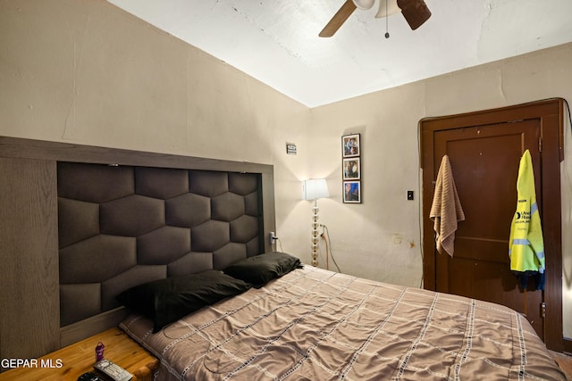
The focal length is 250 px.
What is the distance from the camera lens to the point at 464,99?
245 centimetres

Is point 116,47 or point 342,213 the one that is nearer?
point 116,47

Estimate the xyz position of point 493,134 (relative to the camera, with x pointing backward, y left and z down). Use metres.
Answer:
(-2.32, -1.96, -0.53)

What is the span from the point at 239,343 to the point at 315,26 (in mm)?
2090

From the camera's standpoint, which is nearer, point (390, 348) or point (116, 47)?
point (390, 348)

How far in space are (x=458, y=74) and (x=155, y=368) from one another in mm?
3373

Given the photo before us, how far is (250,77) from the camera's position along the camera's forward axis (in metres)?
2.53

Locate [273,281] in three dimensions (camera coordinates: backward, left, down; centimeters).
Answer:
(-207, 11, 77)

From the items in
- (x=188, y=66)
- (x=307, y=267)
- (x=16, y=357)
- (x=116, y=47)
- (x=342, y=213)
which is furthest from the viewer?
(x=342, y=213)

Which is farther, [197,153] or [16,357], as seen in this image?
[197,153]

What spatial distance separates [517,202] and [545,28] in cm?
137

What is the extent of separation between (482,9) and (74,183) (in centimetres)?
274

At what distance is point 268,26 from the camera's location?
1770 millimetres

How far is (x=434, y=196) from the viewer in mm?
2488

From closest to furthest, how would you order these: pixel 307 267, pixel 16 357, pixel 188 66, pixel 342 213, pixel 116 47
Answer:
pixel 16 357 → pixel 116 47 → pixel 188 66 → pixel 307 267 → pixel 342 213

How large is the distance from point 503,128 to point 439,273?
60.5 inches

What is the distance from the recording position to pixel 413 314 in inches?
59.6

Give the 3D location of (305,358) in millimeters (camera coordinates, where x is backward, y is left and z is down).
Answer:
(-1152, -90, 788)

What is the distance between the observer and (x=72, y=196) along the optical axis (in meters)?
1.37

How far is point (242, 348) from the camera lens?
122cm

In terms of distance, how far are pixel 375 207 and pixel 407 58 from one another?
1580 mm

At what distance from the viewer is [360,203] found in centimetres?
306

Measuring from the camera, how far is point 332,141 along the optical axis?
3254 millimetres
